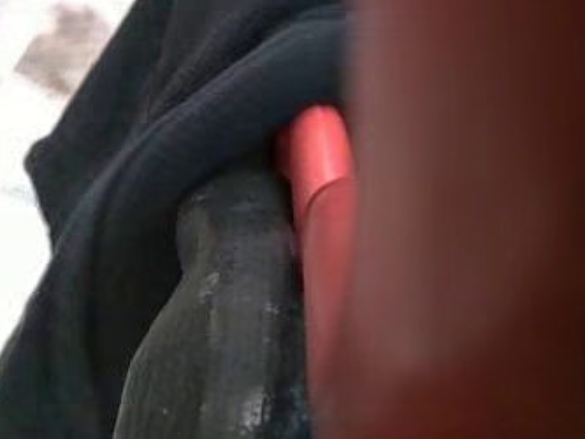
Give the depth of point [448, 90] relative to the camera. 6.4 centimetres
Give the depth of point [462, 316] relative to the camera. 7.2 centimetres
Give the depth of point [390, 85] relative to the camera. 6.9 centimetres
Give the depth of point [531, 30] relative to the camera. 5.8 centimetres
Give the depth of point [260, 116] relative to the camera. 8.8 centimetres
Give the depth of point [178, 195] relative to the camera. 9.1 centimetres
